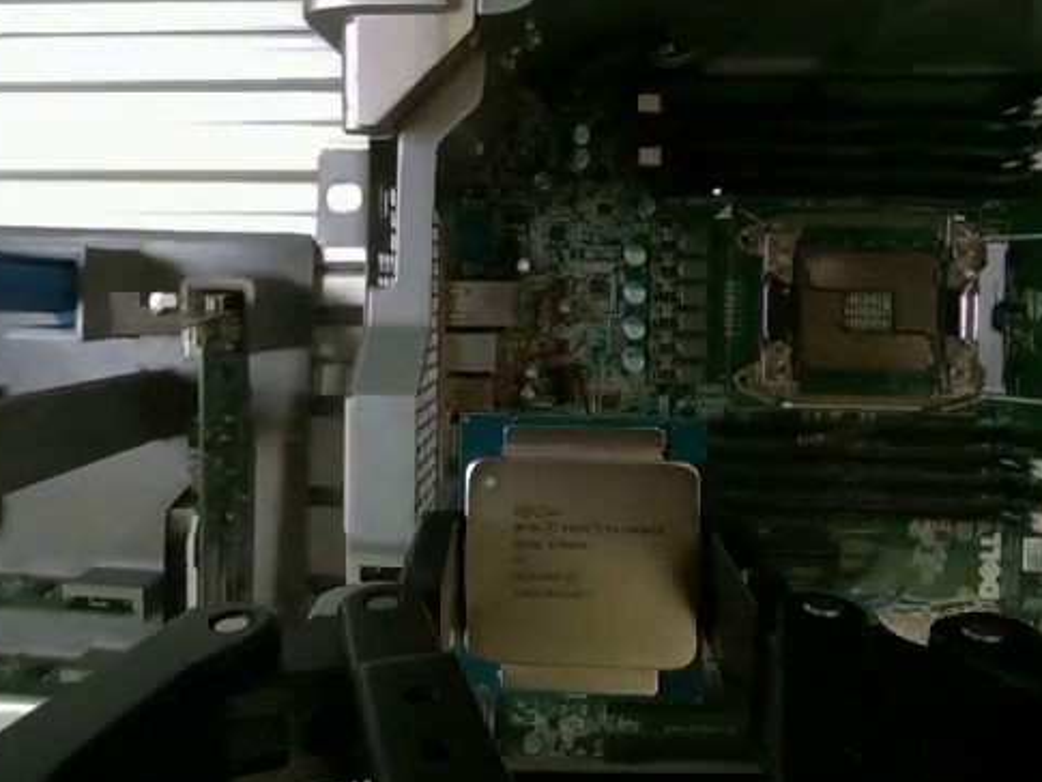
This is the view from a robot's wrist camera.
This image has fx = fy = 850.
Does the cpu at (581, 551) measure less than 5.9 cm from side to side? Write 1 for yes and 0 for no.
1
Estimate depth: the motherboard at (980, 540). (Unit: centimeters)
Roughly 33.1 cm from the viewpoint.
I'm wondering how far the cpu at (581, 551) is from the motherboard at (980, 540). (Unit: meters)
About 0.266 m.
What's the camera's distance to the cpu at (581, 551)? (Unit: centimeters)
Roughly 13.7 cm.
